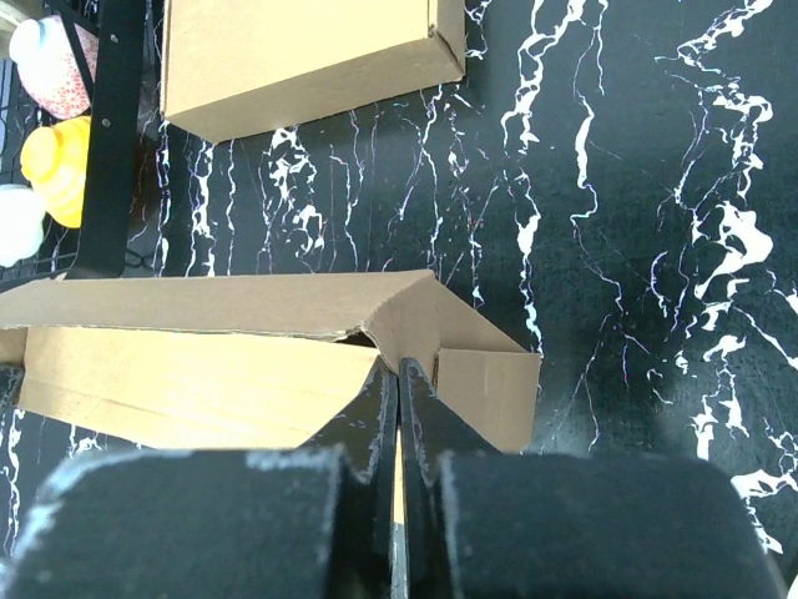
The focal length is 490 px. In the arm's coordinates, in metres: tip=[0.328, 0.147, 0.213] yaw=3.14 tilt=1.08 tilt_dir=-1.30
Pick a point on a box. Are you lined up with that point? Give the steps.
Box: at (253, 68)
Spot straight below the gripper: (539, 371)
Gap right in the picture: about -0.192 m
Gap up in the picture: about 0.239 m
Picture right, in the arm's axes = (cos(yaw), sin(yaw)) = (cos(3.14), sin(3.14)) = (-1.000, 0.002)
Picture up, in the arm's axes = (-sin(yaw), cos(yaw)) = (-0.002, -1.000)
Move = gap right * picture right + gap up * picture up = -0.192 * (-1.000, 0.002) + 0.239 * (-0.002, -1.000) = (0.192, -0.239) m
New position = tip + move = (0.328, 0.147) + (0.192, -0.239) = (0.520, -0.092) m
Length of the move = sqrt(0.192^2 + (-0.239)^2) = 0.307 m
Lined up (within 0.02 m)? 0.307 >= 0.02, so no
